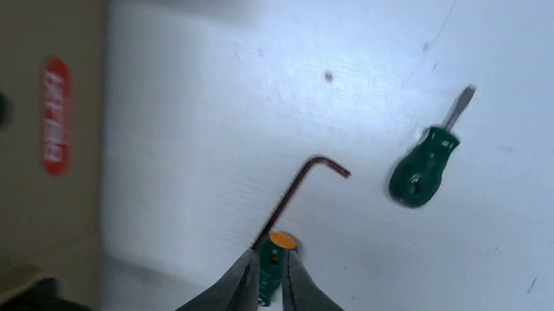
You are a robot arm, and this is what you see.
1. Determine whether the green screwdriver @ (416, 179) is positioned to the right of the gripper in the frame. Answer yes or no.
Yes.
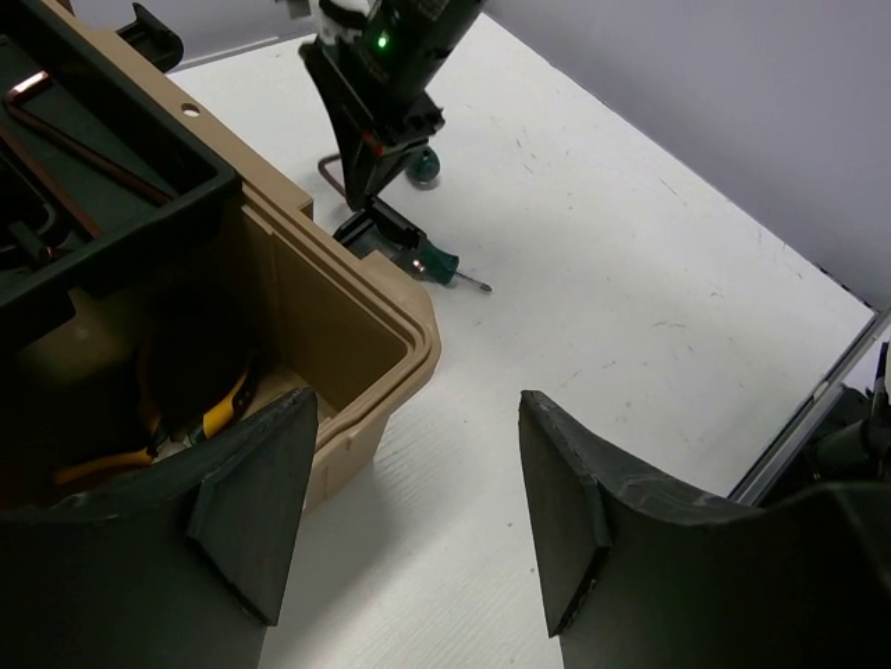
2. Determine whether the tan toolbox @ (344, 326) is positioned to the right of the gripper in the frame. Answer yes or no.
No.
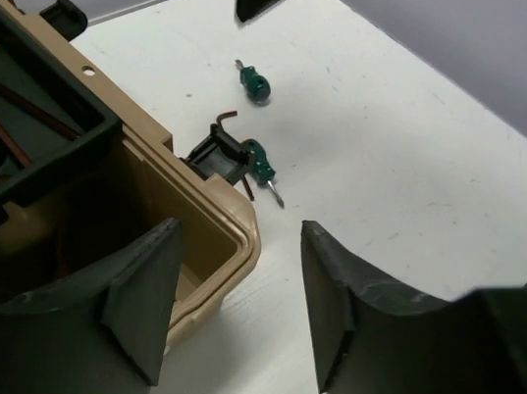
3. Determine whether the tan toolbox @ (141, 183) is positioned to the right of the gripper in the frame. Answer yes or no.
No.
